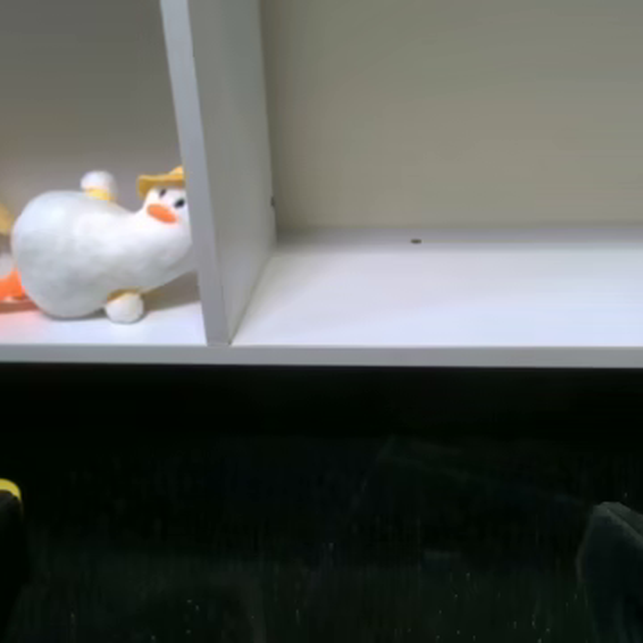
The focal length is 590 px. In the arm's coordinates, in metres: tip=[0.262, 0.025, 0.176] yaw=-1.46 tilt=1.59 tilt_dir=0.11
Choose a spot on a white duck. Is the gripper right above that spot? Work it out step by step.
White duck: pixel (93, 250)
Spot straight below the gripper: below the image
Error right in the image ≈ -0.126 m
Error up in the image ≈ 0.238 m
Image right, in the arm's axes = (cos(yaw), sin(yaw)) = (cos(-1.46), sin(-1.46)) = (0.111, -0.994)
Image up, in the arm's axes = (-sin(yaw), cos(yaw)) = (0.994, 0.111)
Move = error right * image right + error up * image up = -0.126 * (0.111, -0.994) + 0.238 * (0.994, 0.111) = (0.223, 0.152) m
Goal = tip + move = (0.262, 0.025) + (0.223, 0.152) = (0.485, 0.177) m
Distance to move = sqrt(0.223^2 + 0.152^2) = 0.270 m
Lined up (within 0.02 m)? 0.270 >= 0.02, so no
